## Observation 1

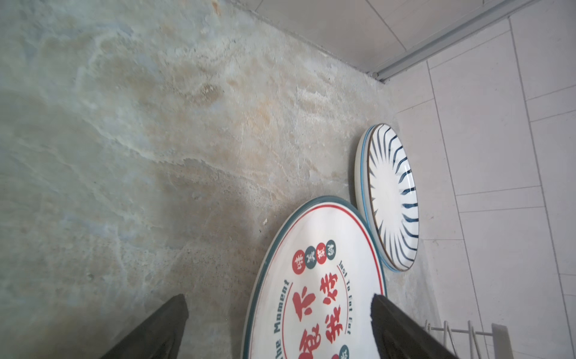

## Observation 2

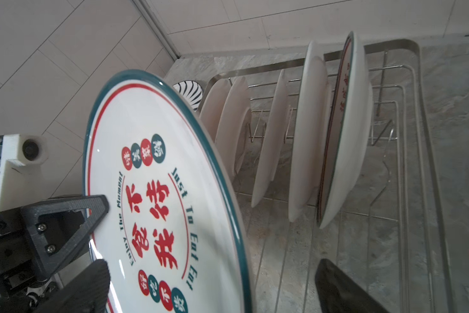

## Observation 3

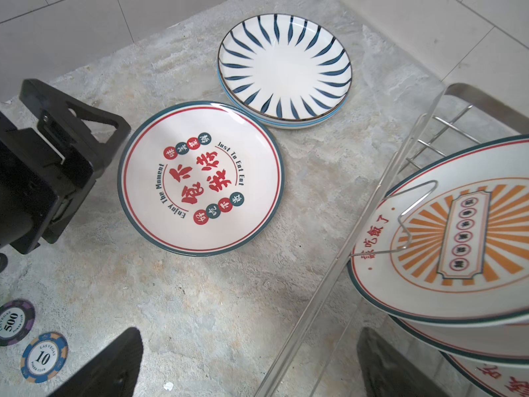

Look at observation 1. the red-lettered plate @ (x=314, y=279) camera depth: 17.9cm
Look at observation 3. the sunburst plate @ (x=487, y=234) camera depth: 16.5cm
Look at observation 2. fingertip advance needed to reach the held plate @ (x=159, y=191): 5.3cm
